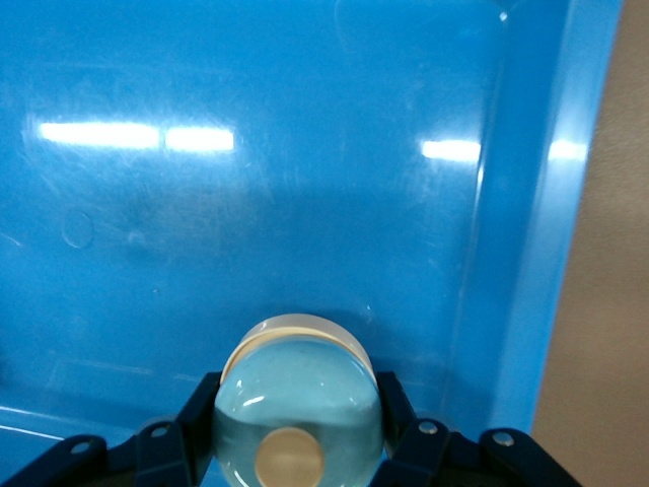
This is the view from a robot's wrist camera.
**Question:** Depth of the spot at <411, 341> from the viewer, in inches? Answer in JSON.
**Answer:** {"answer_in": 6.5}

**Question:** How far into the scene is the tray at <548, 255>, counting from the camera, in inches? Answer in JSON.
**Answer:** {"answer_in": 4.9}

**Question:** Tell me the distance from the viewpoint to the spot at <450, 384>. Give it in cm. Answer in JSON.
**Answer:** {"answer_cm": 16.2}

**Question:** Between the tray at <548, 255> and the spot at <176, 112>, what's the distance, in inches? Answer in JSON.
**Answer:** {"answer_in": 6.0}

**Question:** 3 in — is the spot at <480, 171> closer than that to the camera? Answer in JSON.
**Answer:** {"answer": false}

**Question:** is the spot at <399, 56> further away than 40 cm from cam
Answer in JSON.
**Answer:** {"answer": false}

